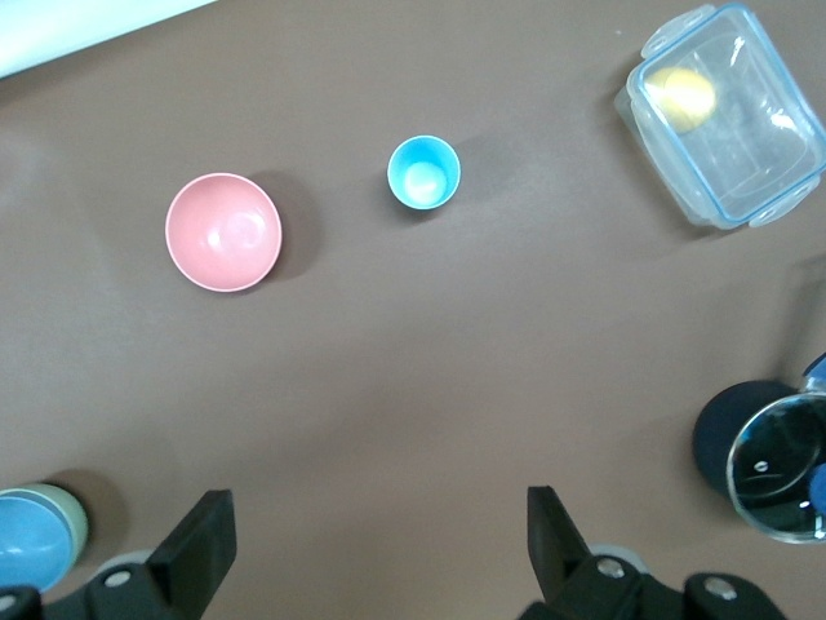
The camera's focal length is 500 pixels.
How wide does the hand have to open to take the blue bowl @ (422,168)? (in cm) I'd estimate 8.0 cm.
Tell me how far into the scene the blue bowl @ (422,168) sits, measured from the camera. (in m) Estimated at 0.588 m.
